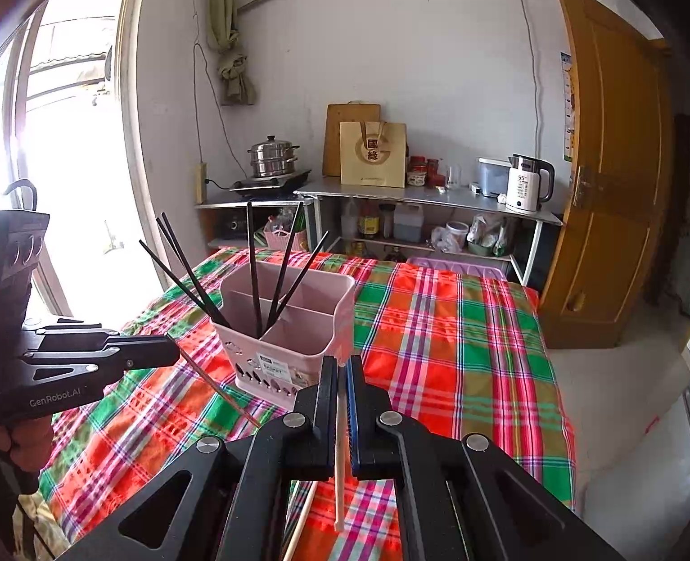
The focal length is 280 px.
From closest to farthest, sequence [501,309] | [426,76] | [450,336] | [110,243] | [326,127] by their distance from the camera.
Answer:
1. [450,336]
2. [501,309]
3. [426,76]
4. [326,127]
5. [110,243]

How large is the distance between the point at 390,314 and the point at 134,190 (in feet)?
4.582

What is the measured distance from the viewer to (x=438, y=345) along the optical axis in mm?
391

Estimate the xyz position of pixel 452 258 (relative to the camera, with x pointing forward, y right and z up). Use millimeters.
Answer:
(1448, 593, 125)

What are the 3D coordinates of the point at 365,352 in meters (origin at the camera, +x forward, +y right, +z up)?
(0.383, 0.029, -0.101)

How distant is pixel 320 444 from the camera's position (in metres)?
0.069

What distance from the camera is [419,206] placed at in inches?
55.60

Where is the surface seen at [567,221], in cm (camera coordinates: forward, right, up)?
(90.0, 97.0, 27.1)

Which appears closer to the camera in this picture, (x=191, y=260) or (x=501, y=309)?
(x=501, y=309)

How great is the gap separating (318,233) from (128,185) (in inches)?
41.78

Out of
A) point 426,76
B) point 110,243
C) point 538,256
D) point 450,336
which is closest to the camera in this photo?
point 450,336

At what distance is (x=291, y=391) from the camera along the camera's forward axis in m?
0.287

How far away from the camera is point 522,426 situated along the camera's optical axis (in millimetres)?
249

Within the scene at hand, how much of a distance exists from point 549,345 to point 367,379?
1.445 m

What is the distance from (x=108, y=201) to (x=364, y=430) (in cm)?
195.9

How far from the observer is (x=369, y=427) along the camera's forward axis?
0.253ft

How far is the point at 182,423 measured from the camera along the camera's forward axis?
0.903 ft

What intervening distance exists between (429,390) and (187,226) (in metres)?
1.522

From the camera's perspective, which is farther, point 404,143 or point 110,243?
point 110,243

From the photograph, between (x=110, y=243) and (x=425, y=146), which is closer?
(x=425, y=146)

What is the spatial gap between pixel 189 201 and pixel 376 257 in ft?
3.812

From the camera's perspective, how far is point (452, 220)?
58.44 inches

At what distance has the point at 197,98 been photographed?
3.807ft
